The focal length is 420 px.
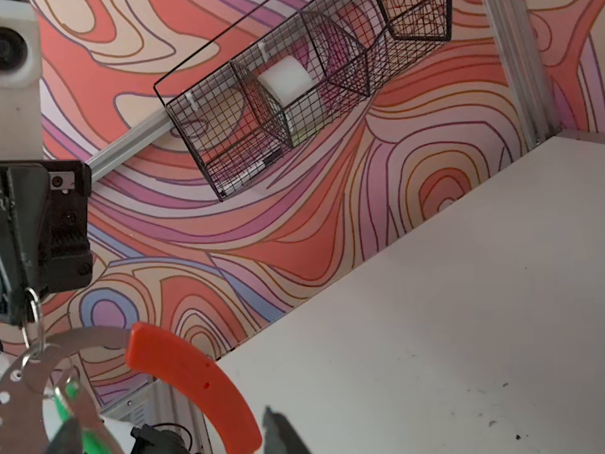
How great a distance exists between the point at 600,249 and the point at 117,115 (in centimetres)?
64.9

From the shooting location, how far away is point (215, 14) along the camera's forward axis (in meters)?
0.624

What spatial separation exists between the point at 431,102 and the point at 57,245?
73.6 cm

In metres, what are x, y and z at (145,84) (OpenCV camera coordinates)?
(-0.241, -0.207, 0.613)

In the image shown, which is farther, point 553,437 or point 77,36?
point 77,36

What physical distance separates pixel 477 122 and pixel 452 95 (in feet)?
0.234

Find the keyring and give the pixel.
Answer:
(11, 427)

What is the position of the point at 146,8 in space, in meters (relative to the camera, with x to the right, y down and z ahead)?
(-0.229, -0.307, 0.581)

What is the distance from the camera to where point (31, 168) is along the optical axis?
0.182m

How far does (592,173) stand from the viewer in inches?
29.96

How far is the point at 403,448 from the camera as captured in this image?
0.530 meters

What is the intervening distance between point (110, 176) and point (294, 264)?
1.218 feet

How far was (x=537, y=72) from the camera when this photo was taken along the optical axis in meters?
0.852

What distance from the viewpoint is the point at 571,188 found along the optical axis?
0.755 meters

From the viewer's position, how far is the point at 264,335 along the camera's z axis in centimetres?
74.6

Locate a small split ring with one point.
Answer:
[31,308]

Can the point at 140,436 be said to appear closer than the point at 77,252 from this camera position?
No

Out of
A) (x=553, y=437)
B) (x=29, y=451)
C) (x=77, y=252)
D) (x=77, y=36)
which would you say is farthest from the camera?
(x=77, y=36)

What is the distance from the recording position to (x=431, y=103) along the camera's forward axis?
2.719 ft
